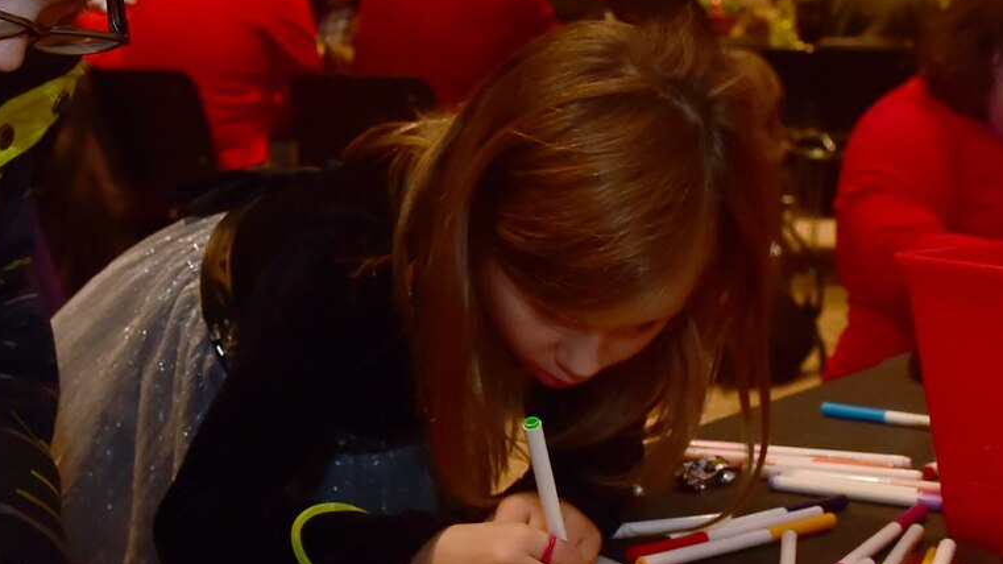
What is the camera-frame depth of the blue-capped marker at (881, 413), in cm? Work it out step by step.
Edge pixels: (820, 408), (930, 422)
Physical size across the line of sight ≈ 9.8 cm
Size in pixels = sqrt((930 - 820)^2 + (422 - 408)^2) = 111 px
Focal length ≈ 1840 px
Depth = focal length * physical size / size in pixels = 1840 * 9.8 / 111 = 162.5 cm
